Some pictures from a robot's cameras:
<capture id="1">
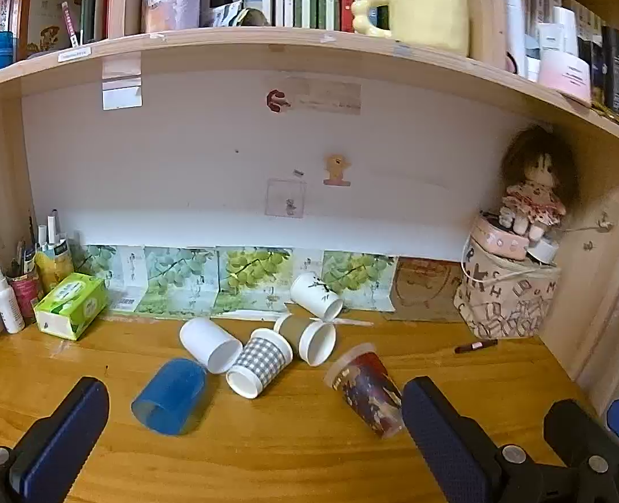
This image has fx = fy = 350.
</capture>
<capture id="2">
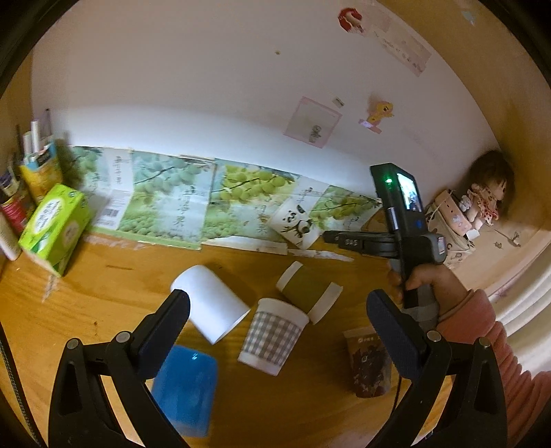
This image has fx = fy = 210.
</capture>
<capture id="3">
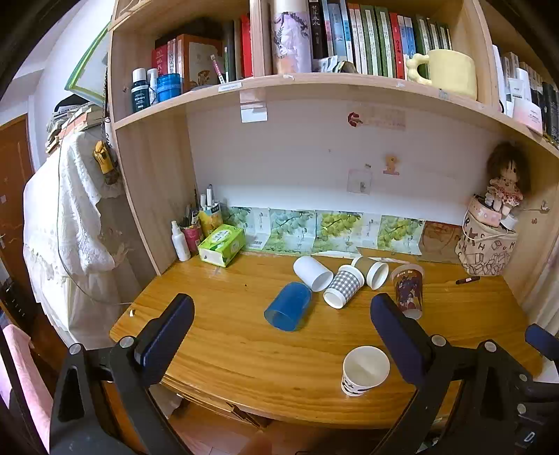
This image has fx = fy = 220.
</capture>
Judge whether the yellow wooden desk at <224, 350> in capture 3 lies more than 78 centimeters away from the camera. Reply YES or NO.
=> NO
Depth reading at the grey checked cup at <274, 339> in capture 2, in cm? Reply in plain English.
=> About 21.6 centimeters.
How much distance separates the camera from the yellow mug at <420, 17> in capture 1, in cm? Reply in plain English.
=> I'd estimate 29.7 centimeters.
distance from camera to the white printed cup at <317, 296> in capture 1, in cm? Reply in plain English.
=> Looks like 63.4 centimeters.
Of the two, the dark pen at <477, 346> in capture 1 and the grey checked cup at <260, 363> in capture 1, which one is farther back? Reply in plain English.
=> I think the dark pen.
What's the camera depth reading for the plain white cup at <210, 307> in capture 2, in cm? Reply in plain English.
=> The depth is 22.1 centimeters.
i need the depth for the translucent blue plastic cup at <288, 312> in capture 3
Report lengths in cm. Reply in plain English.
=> 39.1 centimeters or so.
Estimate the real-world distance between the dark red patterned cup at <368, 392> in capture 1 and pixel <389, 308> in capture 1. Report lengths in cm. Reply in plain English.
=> Estimated: 30.8 centimeters.
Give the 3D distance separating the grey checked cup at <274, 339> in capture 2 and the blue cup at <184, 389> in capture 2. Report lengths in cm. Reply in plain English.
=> Estimated: 11.5 centimeters.
